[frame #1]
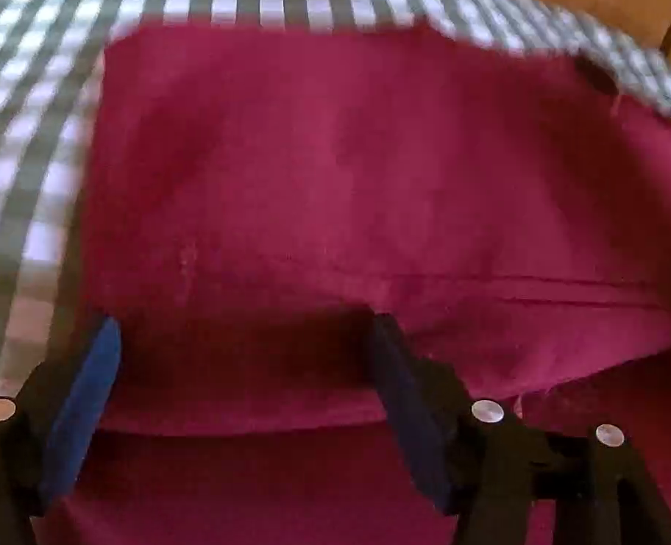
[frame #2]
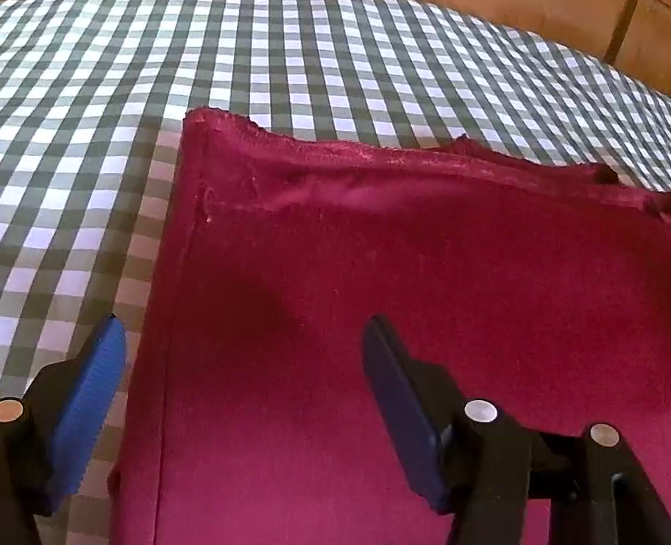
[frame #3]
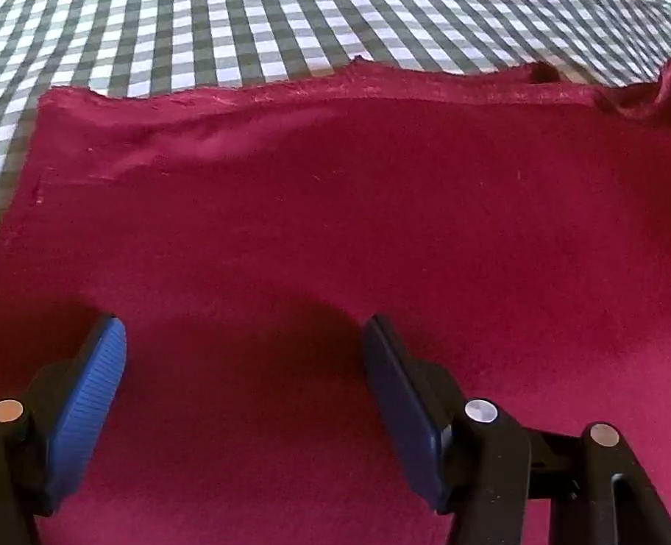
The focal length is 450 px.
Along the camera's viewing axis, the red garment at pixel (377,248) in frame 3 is 16.1 centimetres out.
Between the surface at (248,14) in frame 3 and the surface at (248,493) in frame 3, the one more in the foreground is the surface at (248,493) in frame 3.
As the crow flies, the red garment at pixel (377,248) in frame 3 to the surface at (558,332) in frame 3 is 7.5 centimetres.
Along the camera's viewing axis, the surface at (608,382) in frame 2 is 18.9 centimetres out.
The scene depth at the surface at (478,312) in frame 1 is 13.4 centimetres.
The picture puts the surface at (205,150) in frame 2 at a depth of 21.3 centimetres.
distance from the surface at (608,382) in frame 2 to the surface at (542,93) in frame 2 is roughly 32.3 centimetres
